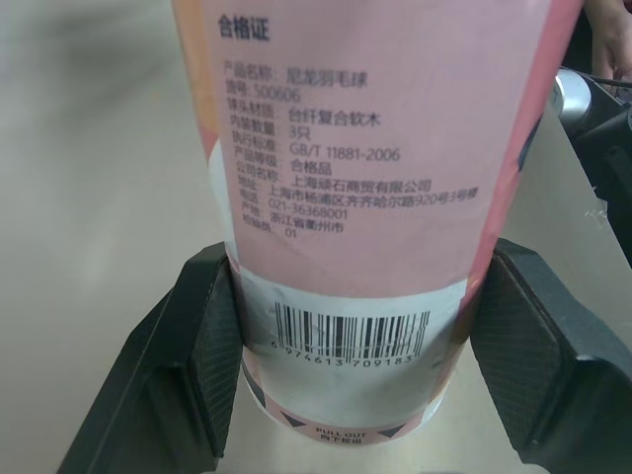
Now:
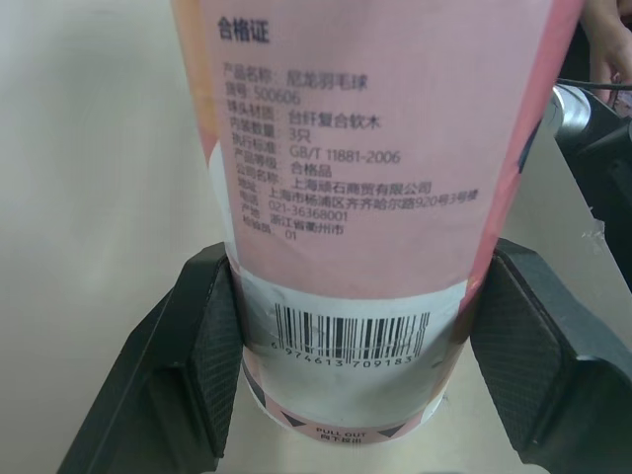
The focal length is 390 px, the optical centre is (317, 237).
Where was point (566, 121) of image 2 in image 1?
[566, 108]
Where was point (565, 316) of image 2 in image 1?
on the gripper
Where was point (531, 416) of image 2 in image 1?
on the gripper
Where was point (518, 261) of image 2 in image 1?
on the gripper
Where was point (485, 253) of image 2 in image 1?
on the gripper
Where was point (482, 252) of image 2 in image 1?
on the gripper
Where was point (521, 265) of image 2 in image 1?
on the gripper
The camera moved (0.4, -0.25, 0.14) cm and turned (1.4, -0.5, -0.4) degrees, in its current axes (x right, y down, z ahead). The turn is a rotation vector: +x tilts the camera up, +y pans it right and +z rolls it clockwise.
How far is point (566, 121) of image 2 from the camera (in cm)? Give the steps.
In image 1: (566, 108)
Lens distortion: small
Without the rotation = (566, 108) rotated by (-1.4, 0.5, 0.4) degrees = (570, 120)
Shift in x = 570 - 566 = 4 px, too small to triangulate
Depth by eye ≈ 33.1 cm
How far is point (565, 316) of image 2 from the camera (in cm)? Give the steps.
In image 1: it moves with the camera, so can't triangulate
Depth by eye ≈ 6.0 cm
